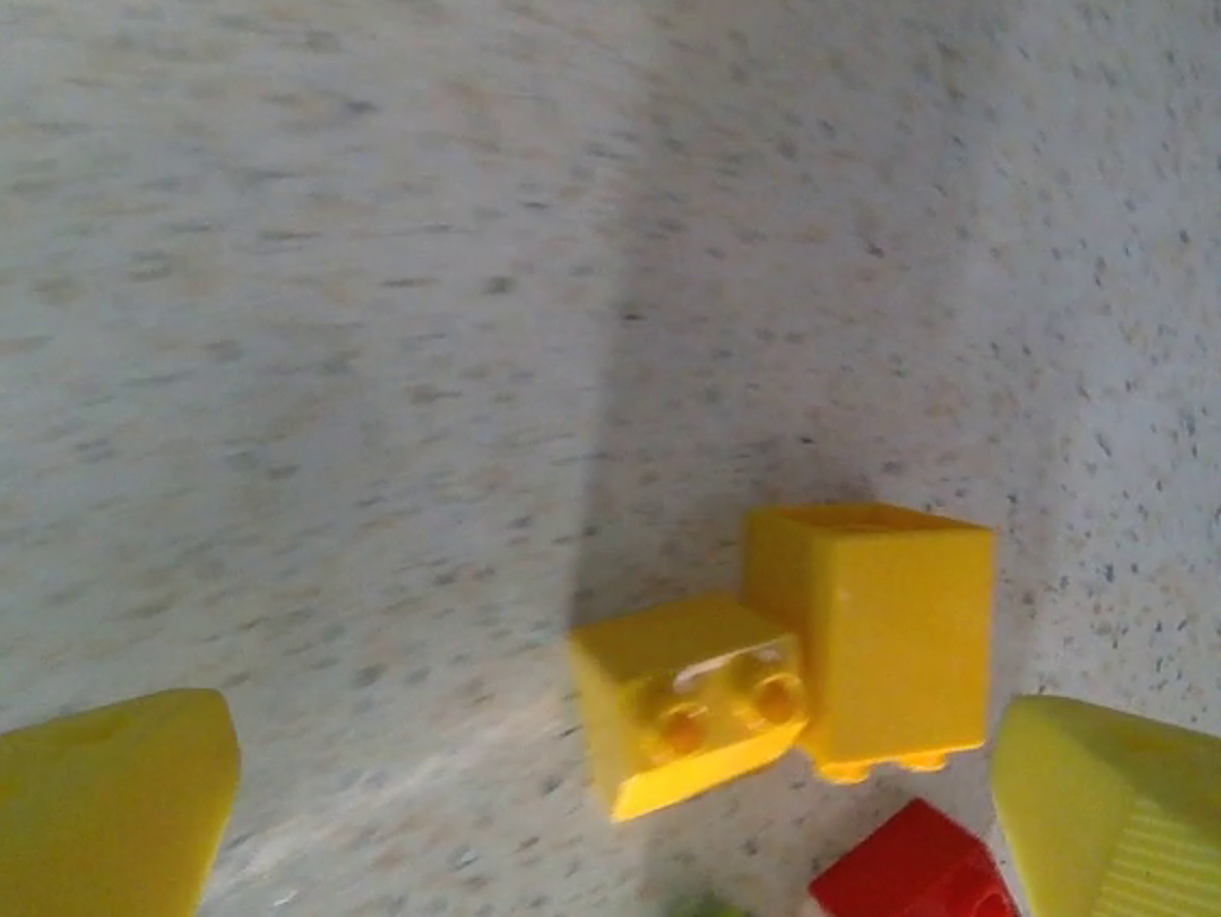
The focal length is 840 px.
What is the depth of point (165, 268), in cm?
13.0
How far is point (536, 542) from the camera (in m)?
0.150
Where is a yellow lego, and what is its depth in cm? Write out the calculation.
Pixel: (693, 693)
Edges: (665, 605), (715, 784)
Span in the image = sqrt((715 - 665)**2 + (784 - 605)**2) = 186 px
Actual span ~ 3.1 cm
Depth = focal length * actual span / span in the image = 840 * 3.1 / 186 = 14.0 cm
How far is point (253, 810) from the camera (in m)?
0.138
